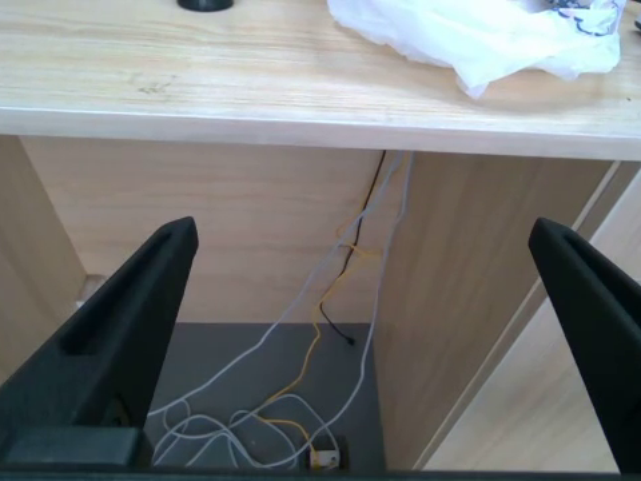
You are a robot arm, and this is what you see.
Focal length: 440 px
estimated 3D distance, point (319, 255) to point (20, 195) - 0.60 m.
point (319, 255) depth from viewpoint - 1.04 m.
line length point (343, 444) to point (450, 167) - 0.72 m.
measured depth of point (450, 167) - 0.65 m.
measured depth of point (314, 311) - 1.20 m.
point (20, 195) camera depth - 0.81 m.
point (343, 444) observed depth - 1.04 m.
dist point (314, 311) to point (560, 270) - 1.10 m.
